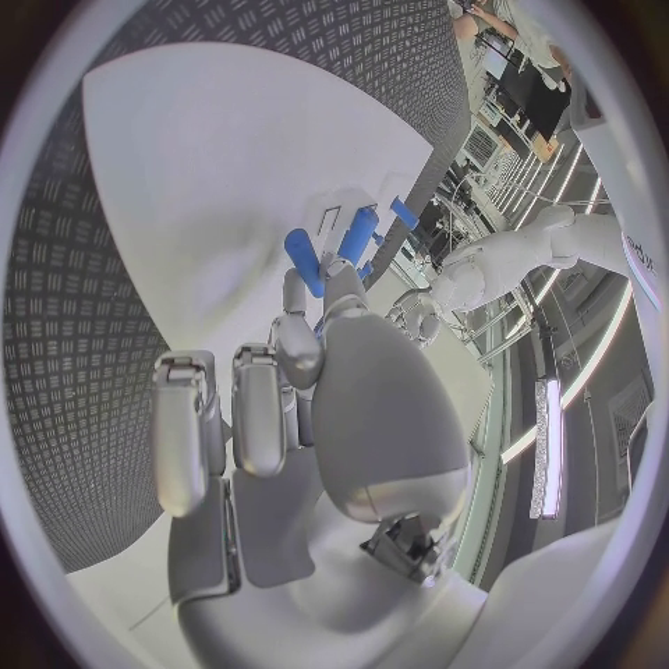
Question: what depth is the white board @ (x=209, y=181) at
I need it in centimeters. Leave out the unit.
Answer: 6

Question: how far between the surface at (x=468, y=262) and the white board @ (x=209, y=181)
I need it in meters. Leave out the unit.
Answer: 0.45

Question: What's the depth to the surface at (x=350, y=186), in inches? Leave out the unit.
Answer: 5

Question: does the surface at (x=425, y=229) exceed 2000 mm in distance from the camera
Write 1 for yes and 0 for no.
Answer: 0

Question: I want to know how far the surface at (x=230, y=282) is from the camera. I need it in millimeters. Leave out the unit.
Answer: 107

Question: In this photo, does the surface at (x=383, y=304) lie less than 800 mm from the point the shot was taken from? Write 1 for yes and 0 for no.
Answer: 0

